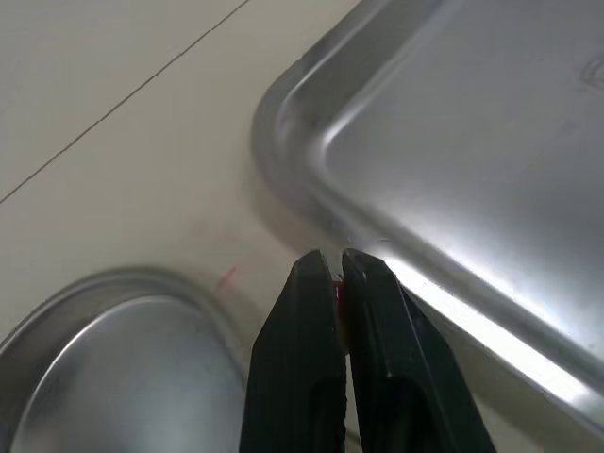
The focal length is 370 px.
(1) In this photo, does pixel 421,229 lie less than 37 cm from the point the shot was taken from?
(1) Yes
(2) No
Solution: 1
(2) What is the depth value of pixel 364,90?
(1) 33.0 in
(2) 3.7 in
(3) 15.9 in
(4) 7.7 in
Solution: 4
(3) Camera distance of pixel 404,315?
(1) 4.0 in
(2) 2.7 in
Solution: 2
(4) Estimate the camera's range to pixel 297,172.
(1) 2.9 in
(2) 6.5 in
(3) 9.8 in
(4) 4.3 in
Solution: 2
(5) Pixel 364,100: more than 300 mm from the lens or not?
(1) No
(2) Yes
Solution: 1
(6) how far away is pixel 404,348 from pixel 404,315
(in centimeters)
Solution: 0.8 cm
